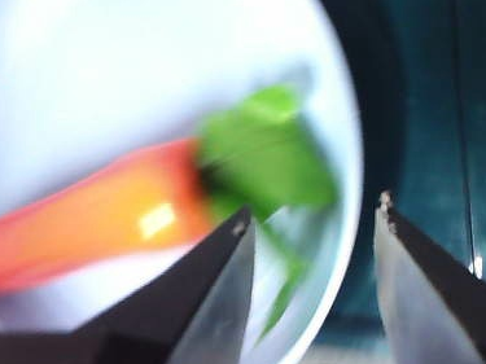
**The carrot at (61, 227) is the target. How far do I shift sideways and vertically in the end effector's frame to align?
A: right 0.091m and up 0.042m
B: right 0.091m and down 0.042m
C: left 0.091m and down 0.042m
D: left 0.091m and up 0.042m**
C: left 0.091m and down 0.042m

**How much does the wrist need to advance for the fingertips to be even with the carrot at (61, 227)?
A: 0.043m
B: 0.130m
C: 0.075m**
C: 0.075m

